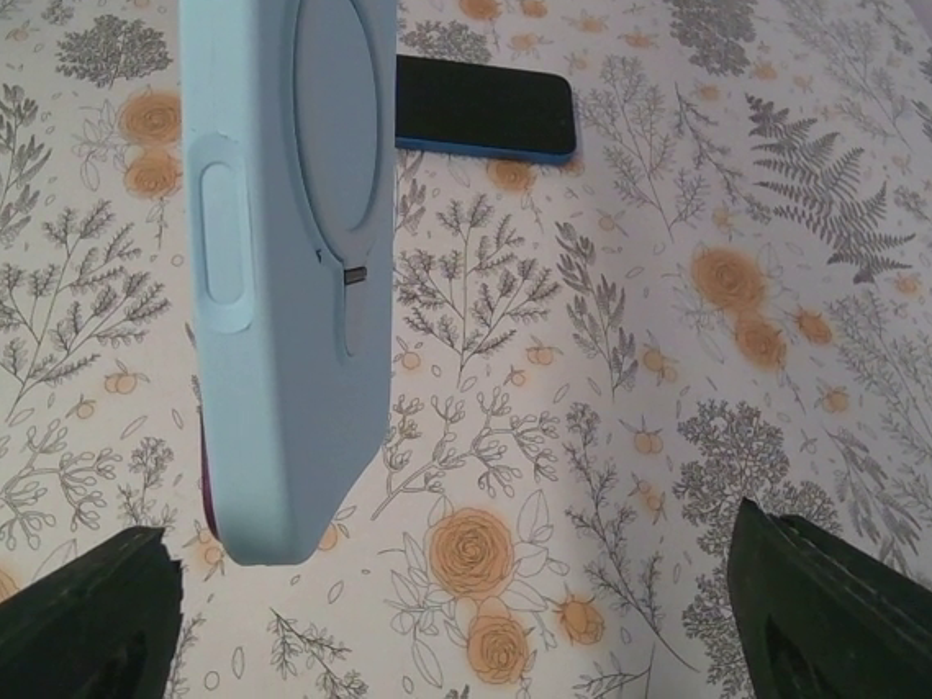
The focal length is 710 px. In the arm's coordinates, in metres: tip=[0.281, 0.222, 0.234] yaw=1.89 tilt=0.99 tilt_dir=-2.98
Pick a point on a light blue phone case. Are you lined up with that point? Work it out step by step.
Light blue phone case: at (285, 18)
Where the gripper would land if lowered straight down: (350, 665)
Offset right in the picture ≈ -0.033 m
Offset up in the picture ≈ 0.069 m
Picture right, in the arm's axes = (cos(yaw), sin(yaw)) = (cos(1.89), sin(1.89)) = (-0.314, 0.949)
Picture up, in the arm's axes = (-sin(yaw), cos(yaw)) = (-0.949, -0.314)
Move = offset right × picture right + offset up × picture up = -0.033 × (-0.314, 0.949) + 0.069 × (-0.949, -0.314) = (-0.055, -0.053) m
New position = tip + move = (0.281, 0.222) + (-0.055, -0.053) = (0.226, 0.169) m
Distance to move = √((-0.055)² + (-0.053)²) = 0.076 m
Lined up (within 0.02 m)? 0.076 ≥ 0.02, so no
